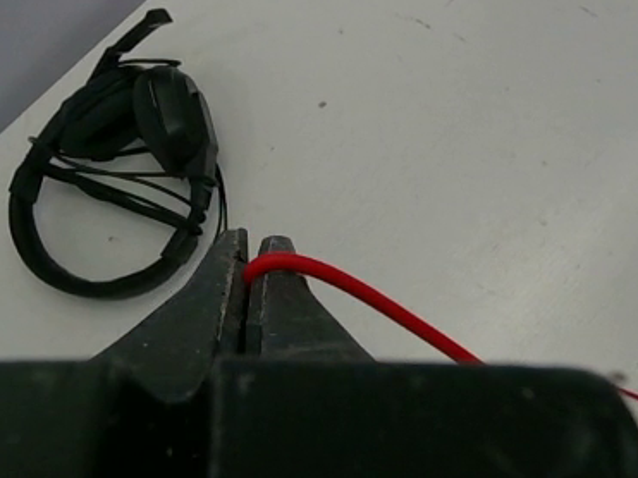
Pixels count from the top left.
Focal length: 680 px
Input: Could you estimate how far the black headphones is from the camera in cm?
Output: 51.9 cm
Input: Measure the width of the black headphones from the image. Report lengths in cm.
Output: 18.9 cm
